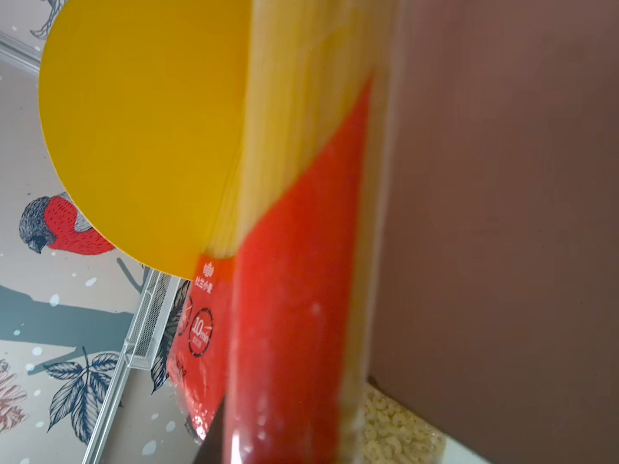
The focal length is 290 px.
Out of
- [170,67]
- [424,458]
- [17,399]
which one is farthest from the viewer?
[17,399]

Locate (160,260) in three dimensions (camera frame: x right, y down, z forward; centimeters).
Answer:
(-9.1, 1.6, 16.9)

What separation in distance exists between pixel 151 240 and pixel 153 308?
616mm

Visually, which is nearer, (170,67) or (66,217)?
(170,67)

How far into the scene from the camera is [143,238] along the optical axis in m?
0.163

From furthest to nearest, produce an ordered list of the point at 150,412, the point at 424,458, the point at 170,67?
the point at 150,412
the point at 424,458
the point at 170,67

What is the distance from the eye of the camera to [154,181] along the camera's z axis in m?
0.163

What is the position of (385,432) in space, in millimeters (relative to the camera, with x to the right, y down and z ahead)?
(108, 277, 459)

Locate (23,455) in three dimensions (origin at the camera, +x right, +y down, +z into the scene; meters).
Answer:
(-0.599, 0.439, 0.559)

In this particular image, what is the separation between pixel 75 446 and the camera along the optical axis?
613mm

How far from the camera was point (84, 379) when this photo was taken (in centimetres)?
62.8

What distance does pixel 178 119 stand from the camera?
0.168 m

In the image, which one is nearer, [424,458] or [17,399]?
[424,458]

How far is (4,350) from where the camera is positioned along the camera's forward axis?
1.794 feet

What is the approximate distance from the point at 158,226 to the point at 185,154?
0.045 m

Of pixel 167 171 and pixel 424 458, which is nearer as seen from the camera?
pixel 167 171

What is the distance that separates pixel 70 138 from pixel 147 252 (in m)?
0.070

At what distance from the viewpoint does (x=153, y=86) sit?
0.160m

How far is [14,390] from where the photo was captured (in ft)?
1.819

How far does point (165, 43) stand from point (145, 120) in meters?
0.046

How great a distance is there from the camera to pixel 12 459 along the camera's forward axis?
54.9 centimetres

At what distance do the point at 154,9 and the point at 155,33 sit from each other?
1.4 centimetres

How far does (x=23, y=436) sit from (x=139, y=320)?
29.9cm
